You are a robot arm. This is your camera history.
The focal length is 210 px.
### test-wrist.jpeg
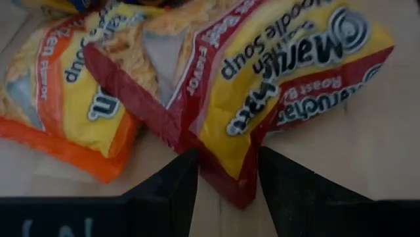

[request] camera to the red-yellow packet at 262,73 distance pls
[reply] around 96 millimeters
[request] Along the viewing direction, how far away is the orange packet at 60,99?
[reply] around 119 millimeters
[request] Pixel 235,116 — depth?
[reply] around 93 millimeters
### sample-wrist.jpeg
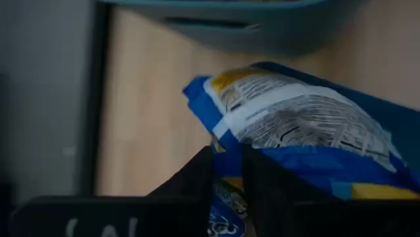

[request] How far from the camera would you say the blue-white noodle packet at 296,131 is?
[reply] around 104 millimeters
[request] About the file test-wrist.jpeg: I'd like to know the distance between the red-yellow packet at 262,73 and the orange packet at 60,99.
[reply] around 111 millimeters
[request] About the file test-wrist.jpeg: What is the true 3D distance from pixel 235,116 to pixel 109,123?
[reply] around 66 millimeters
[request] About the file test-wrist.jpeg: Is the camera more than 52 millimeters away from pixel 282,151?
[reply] yep
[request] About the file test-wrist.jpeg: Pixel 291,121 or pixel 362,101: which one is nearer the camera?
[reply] pixel 291,121
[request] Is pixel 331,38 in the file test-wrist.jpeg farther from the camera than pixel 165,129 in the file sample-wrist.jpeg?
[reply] nope
